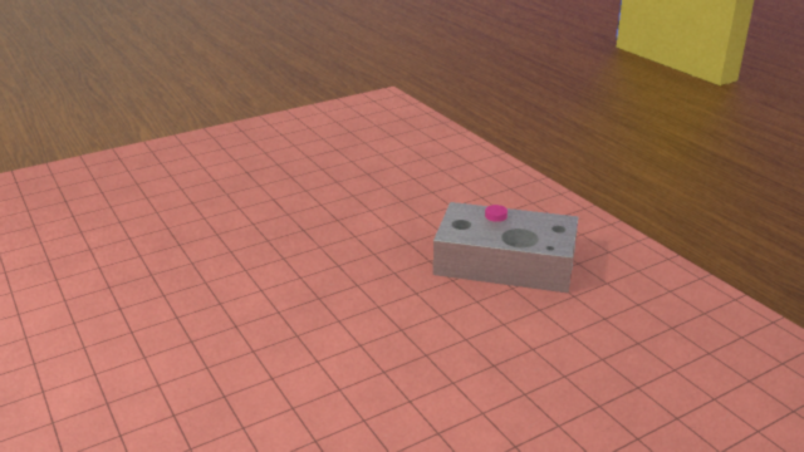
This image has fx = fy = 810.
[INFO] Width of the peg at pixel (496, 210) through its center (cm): 2.5
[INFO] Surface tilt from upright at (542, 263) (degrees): 0
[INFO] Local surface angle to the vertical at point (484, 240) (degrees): 88
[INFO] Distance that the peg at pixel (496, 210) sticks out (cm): 0.8
